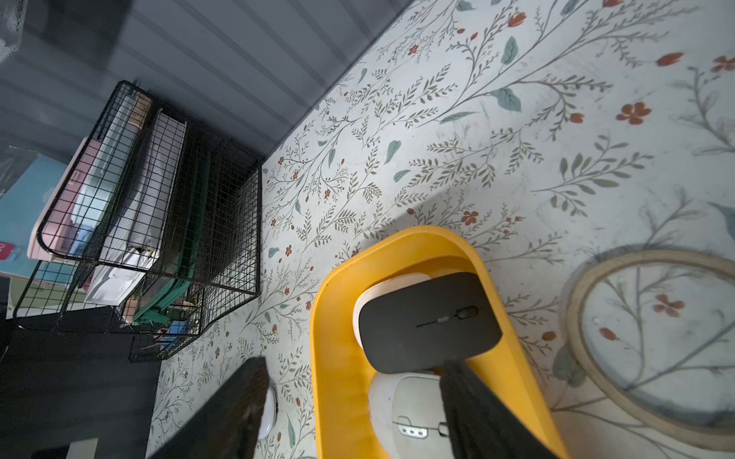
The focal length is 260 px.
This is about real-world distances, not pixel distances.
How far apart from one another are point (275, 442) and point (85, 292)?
358 millimetres

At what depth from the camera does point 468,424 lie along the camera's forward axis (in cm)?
7.5

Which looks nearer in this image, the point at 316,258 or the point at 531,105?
the point at 531,105

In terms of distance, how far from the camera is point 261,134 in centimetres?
55.9

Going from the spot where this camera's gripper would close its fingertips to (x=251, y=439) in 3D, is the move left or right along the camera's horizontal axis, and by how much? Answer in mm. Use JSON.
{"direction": "left", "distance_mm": 34}

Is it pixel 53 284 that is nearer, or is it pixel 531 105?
pixel 531 105

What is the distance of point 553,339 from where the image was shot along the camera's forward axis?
0.179 meters

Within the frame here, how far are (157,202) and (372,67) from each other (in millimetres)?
367

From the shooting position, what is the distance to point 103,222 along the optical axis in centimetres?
32.6

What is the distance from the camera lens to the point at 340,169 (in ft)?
1.262

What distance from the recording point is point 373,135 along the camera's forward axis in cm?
36.1

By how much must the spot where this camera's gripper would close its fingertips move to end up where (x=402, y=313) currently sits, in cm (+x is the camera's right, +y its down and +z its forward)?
(3.7, 1.5, 11.1)

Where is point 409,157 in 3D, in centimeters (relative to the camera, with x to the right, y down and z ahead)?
(6.4, -7.6, 30.8)

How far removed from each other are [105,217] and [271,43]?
338mm

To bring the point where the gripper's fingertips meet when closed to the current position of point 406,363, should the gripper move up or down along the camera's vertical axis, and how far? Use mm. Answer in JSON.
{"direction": "down", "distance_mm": 49}

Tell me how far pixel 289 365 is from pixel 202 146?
1.407ft

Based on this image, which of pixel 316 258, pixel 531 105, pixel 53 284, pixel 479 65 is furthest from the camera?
pixel 53 284

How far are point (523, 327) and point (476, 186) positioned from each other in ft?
0.390

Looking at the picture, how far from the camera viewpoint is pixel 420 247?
21.7 cm

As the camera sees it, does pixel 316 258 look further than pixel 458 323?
Yes

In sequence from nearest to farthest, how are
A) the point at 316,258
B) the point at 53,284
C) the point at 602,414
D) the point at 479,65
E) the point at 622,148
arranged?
1. the point at 602,414
2. the point at 622,148
3. the point at 479,65
4. the point at 316,258
5. the point at 53,284

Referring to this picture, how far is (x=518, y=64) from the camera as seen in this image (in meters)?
0.251

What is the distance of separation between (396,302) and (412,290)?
0.017 m

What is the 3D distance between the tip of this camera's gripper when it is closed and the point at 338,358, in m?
0.167

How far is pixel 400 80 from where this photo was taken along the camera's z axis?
0.356 metres

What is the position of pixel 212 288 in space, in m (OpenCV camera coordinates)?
(-0.311, 0.130, 0.557)

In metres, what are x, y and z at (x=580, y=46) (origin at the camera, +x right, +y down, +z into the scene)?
(0.193, -0.143, 0.221)
